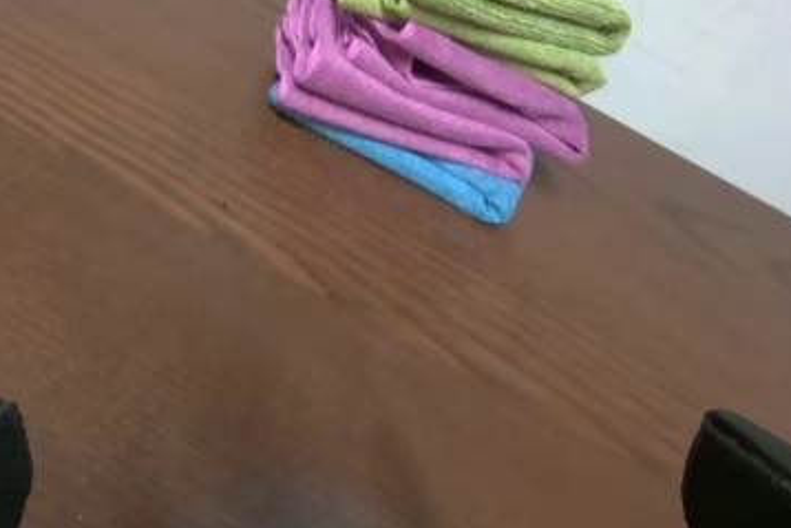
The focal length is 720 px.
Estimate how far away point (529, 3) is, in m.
0.369
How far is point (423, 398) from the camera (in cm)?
30.4
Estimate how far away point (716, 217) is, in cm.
55.1
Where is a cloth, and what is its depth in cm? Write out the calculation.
Pixel: (487, 195)
Edge pixels: (288, 115), (516, 207)
Span in pixels = √((516 − 288)² + (207 − 115)²) = 246 px
True span ≈ 14.1 cm
Distance from the camera = focal length × true span / span in pixels = 720 × 14.1 / 246 = 41.3 cm
